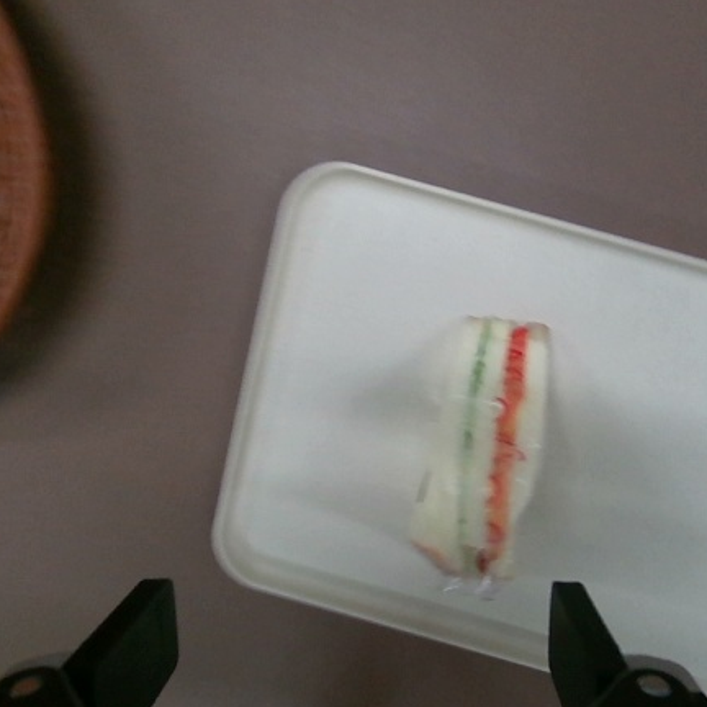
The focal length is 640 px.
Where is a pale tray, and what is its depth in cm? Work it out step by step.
Location: (706, 377)
Endpoints: (510, 660), (625, 239)
Apparent size = √((625 - 510)² + (660 - 239)²) = 436 px
Actual size ≈ 27.0 cm
Depth = focal length · actual size / apparent size = 640 · 27.0 / 436 = 39.6 cm
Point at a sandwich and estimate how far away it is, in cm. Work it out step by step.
Location: (483, 449)
Endpoints: (432, 439), (540, 459)
Apparent size = √((540 - 432)² + (459 - 439)²) = 110 px
Actual size ≈ 5.6 cm
Depth = focal length · actual size / apparent size = 640 · 5.6 / 110 = 32.6 cm
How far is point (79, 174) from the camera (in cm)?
36.6
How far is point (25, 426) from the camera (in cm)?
40.3
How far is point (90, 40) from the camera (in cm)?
35.1
